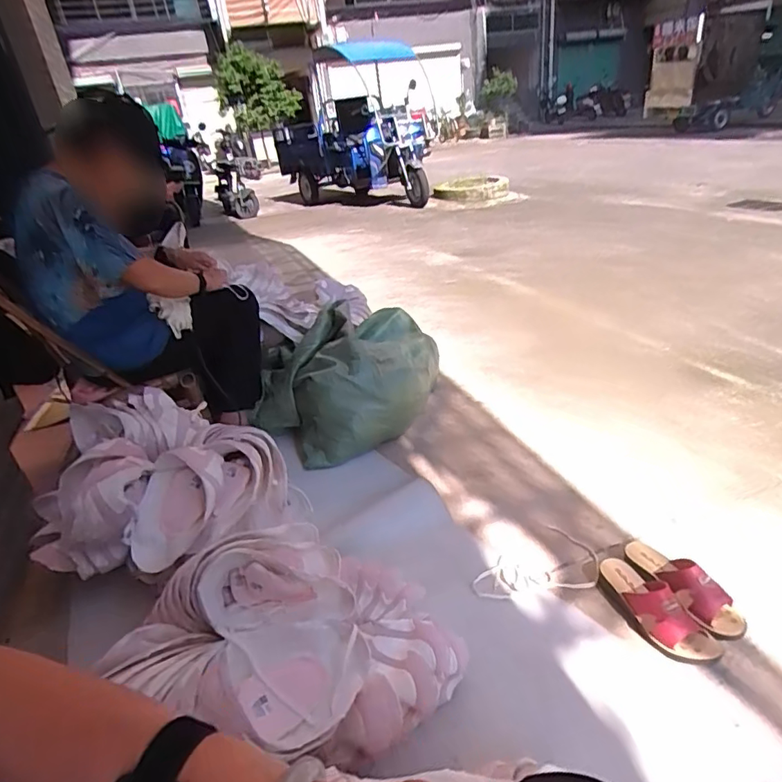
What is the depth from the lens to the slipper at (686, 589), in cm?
95.1
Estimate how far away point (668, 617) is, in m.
0.87
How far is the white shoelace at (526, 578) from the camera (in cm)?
103.0
